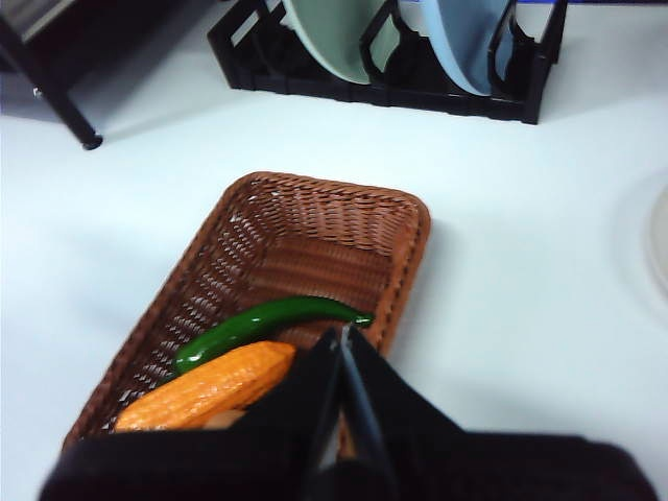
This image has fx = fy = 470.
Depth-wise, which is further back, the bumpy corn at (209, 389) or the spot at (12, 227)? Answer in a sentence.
Of the two, the bumpy corn at (209, 389) and the spot at (12, 227), the farther is the spot at (12, 227).
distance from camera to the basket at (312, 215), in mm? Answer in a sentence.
The camera sees the basket at (312, 215) at a depth of 442 millimetres.
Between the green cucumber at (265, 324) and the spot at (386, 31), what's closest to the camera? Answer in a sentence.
Of the green cucumber at (265, 324) and the spot at (386, 31), the one in front from the camera's view is the green cucumber at (265, 324).
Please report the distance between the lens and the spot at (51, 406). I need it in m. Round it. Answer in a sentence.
The spot at (51, 406) sits 0.42 metres from the camera.
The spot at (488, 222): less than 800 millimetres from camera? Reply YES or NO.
YES
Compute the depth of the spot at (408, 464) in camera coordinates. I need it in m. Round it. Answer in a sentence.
The spot at (408, 464) is at a depth of 0.06 metres.
